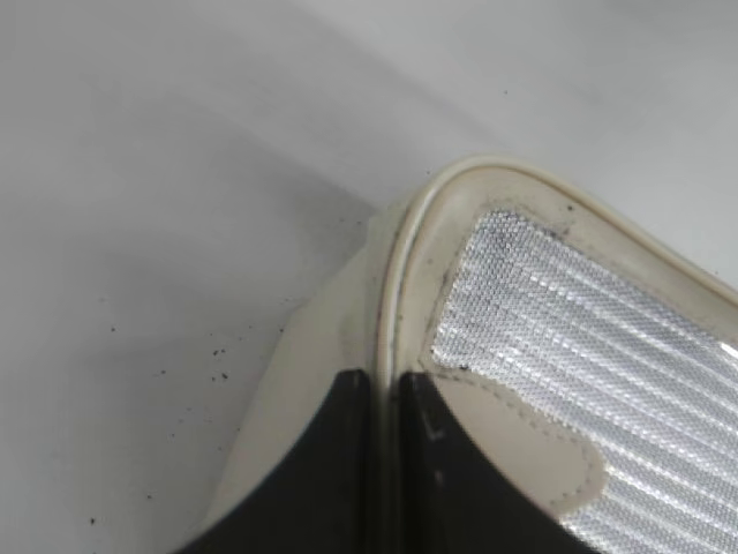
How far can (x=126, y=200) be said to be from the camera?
0.253 meters

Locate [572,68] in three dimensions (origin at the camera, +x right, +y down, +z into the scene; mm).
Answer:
(122, -114, 343)

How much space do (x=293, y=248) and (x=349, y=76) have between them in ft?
0.327

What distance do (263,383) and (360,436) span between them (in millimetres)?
159

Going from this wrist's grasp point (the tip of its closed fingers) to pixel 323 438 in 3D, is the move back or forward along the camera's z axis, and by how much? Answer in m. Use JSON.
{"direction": "back", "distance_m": 0.030}

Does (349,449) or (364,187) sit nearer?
(349,449)

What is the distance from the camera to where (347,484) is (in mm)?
78

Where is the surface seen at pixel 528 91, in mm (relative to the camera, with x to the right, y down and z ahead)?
(92, -96, 329)

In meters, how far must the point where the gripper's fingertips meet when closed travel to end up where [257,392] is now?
0.136

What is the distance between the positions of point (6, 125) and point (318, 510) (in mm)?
250

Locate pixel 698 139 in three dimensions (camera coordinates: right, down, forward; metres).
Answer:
(0.207, -0.075, 0.360)

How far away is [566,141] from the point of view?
12.90 inches

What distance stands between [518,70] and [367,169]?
116 millimetres

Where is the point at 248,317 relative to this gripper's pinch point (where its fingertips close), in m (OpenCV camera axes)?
(-0.057, -0.009, 0.134)

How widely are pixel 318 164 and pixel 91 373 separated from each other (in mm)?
137

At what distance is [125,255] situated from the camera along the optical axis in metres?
0.247

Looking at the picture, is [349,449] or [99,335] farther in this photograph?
[99,335]

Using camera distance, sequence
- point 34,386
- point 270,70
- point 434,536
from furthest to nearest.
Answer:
point 270,70 → point 34,386 → point 434,536

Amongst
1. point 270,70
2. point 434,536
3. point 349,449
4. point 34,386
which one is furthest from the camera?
point 270,70

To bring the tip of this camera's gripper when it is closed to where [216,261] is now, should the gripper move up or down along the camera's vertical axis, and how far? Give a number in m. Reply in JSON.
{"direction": "up", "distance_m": 0.034}

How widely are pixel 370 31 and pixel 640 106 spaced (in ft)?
0.571

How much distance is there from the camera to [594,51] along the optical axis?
0.353 m

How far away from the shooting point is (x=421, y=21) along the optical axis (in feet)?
1.053

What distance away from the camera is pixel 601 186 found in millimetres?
326

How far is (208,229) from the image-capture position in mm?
259

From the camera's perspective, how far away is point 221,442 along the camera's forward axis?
0.237 m

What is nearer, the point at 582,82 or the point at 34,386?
the point at 34,386
